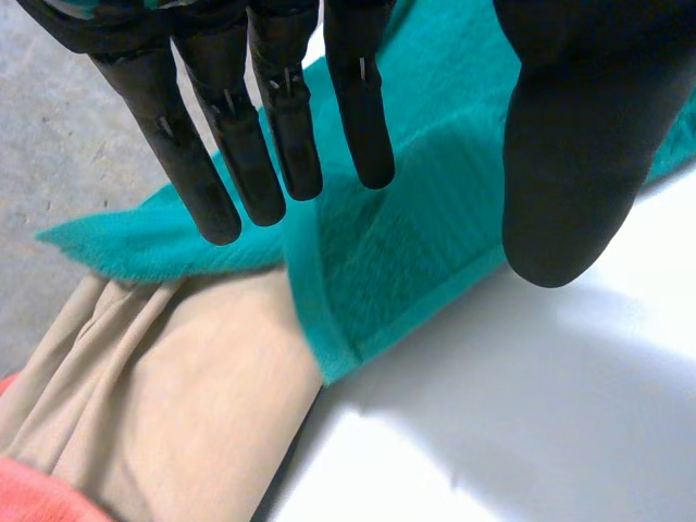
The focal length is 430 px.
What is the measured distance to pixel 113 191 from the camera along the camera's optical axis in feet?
1.946

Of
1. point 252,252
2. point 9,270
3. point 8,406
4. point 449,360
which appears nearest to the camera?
point 449,360

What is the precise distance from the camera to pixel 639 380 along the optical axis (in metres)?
0.133

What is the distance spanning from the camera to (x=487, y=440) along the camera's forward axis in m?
0.143

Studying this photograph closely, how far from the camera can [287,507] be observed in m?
0.170

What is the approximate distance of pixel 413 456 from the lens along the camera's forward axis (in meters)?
0.153

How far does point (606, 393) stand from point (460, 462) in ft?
0.171

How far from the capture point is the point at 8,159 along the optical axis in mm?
526

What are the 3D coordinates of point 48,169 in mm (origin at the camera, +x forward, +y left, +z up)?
(549, 390, 124)

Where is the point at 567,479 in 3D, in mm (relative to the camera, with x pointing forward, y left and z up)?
(127, -66, -65)

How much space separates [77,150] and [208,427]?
52.5 cm

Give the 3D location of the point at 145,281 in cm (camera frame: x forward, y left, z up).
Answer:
(29.0, 13.9, -1.1)

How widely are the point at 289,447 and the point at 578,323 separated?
126 mm

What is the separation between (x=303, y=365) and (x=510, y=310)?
0.298 feet

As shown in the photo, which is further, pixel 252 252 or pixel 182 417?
pixel 252 252

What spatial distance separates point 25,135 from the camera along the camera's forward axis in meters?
0.532

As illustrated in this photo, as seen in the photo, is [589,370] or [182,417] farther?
[182,417]

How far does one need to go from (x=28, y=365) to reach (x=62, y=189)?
0.331 meters

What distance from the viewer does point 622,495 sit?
0.119m

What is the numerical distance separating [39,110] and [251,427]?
1.852 ft

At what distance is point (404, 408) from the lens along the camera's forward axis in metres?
0.165

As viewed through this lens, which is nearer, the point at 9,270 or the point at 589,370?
the point at 589,370

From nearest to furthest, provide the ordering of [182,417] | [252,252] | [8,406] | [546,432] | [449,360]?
[546,432], [449,360], [182,417], [252,252], [8,406]
